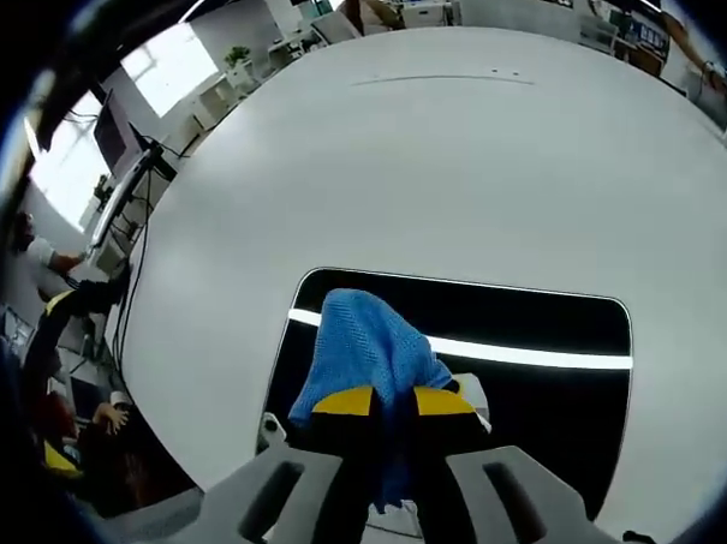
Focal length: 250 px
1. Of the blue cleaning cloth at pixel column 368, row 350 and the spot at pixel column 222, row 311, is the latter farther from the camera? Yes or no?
Yes.
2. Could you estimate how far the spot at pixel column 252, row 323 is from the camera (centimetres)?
Depth: 19 centimetres.
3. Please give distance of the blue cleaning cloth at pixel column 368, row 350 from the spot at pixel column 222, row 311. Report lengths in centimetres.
16 centimetres
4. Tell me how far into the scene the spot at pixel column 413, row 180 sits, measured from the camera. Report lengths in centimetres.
The spot at pixel column 413, row 180 sits about 20 centimetres away.
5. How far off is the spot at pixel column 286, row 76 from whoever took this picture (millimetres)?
About 560 millimetres from the camera.
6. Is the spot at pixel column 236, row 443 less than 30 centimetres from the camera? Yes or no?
Yes.
